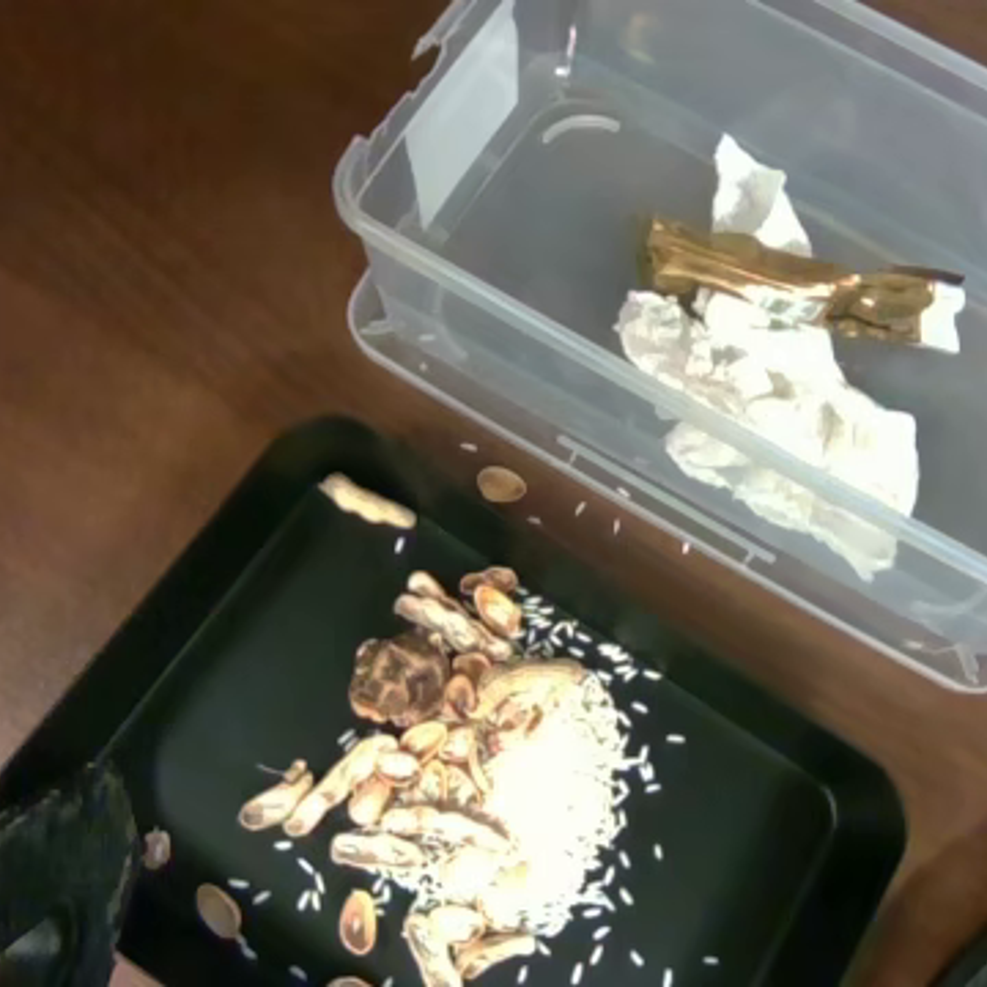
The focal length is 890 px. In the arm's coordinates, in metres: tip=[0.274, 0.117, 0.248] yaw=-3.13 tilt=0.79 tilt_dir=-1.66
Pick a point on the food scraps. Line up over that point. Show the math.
Food scraps: at (461, 782)
Where the gripper would land: (497, 802)
Offset right in the image ≈ -0.013 m
Offset up in the image ≈ 0.007 m
Image right, in the arm's axes = (cos(yaw), sin(yaw)) = (cos(-3.13), sin(-3.13)) = (-1.000, -0.012)
Image up, in the arm's axes = (-sin(yaw), cos(yaw)) = (0.012, -1.000)
Move = offset right × image right + offset up × image up = -0.013 × (-1.000, -0.012) + 0.007 × (0.012, -1.000) = (0.013, -0.007) m
Target = tip + move = (0.274, 0.117) + (0.013, -0.007) = (0.287, 0.110) m
Length of the move = √(0.013² + (-0.007)²) = 0.015 m
Lined up before moving (within 0.02 m)? 0.015 < 0.02, so yes
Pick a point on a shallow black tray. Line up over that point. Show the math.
Shallow black tray: at (215, 659)
Where the gripper would land: (497, 802)
Offset right in the image ≈ -0.107 m
Offset up in the image ≈ 0.050 m
Image right, in the arm's axes = (cos(yaw), sin(yaw)) = (cos(-3.13), sin(-3.13)) = (-1.000, -0.012)
Image up, in the arm's axes = (-sin(yaw), cos(yaw)) = (0.012, -1.000)
Move = offset right × image right + offset up × image up = -0.107 × (-1.000, -0.012) + 0.050 × (0.012, -1.000) = (0.108, -0.049) m
Target = tip + move = (0.274, 0.117) + (0.108, -0.049) = (0.382, 0.068) m
Length of the move = √(0.108² + (-0.049)²) = 0.119 m
Lined up before moving (within 0.02 m)? 0.119 ≥ 0.02, so no
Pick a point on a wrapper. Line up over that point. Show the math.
Wrapper: at (793, 275)
Where the gripper would land: (497, 802)
Offset right in the image ≈ 0.113 m
Offset up in the image ≈ 0.206 m
Image right, in the arm's axes = (cos(yaw), sin(yaw)) = (cos(-3.13), sin(-3.13)) = (-1.000, -0.012)
Image up, in the arm's axes = (-sin(yaw), cos(yaw)) = (0.012, -1.000)
Move = offset right × image right + offset up × image up = 0.113 × (-1.000, -0.012) + 0.206 × (0.012, -1.000) = (-0.111, -0.207) m
Target = tip + move = (0.274, 0.117) + (-0.111, -0.207) = (0.163, -0.090) m
Length of the move = √((-0.111)² + (-0.207)²) = 0.235 m
Lined up before moving (within 0.02 m)? 0.235 ≥ 0.02, so no
